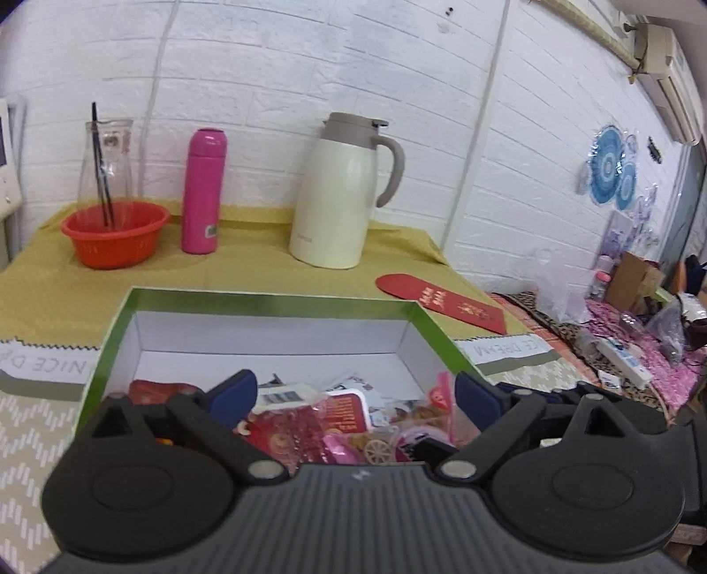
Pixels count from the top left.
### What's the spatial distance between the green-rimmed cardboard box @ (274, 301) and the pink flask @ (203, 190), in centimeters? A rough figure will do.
The actual distance between the green-rimmed cardboard box @ (274, 301) and the pink flask @ (203, 190) is close to 28cm.

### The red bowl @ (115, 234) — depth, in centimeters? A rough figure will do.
Relative to the camera, the red bowl @ (115, 234) sits at a depth of 33cm.

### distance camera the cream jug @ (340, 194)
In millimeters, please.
The distance from the camera to the cream jug @ (340, 194) is 509mm.

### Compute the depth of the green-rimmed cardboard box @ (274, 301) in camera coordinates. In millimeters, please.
The distance from the camera to the green-rimmed cardboard box @ (274, 301) is 286mm.

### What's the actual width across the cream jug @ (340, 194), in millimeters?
The breadth of the cream jug @ (340, 194) is about 147mm.

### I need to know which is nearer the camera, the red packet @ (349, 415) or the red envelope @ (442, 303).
Of the red packet @ (349, 415) and the red envelope @ (442, 303), the shallower in depth is the red packet.

